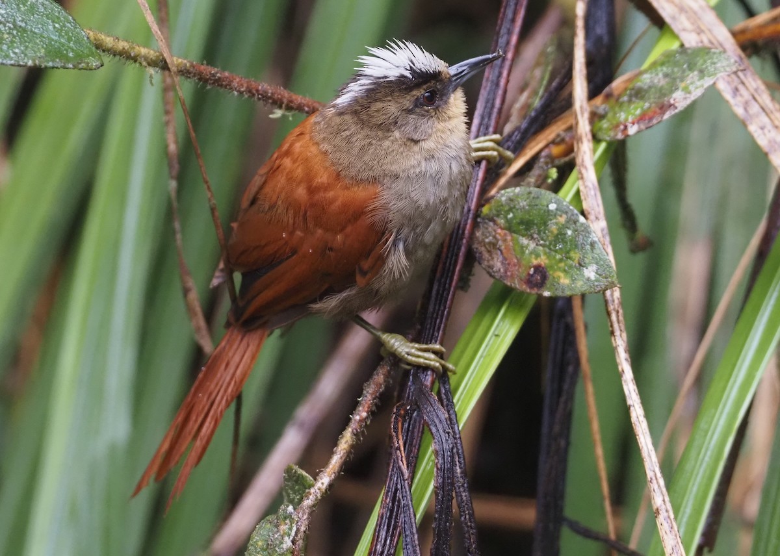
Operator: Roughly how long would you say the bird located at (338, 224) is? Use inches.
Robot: 6 inches
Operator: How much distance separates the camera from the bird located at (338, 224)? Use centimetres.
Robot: 28 centimetres
